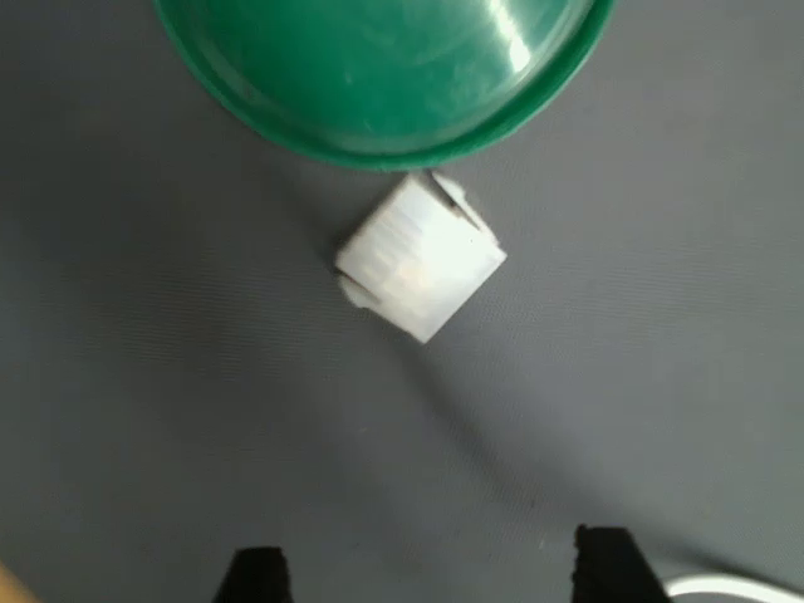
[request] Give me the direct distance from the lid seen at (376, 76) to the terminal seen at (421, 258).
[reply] 3.6 centimeters.
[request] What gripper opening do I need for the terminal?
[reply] 2.9 centimeters.
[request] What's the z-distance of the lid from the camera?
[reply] 14.4 centimeters.
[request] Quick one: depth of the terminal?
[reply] 15.1 centimeters.
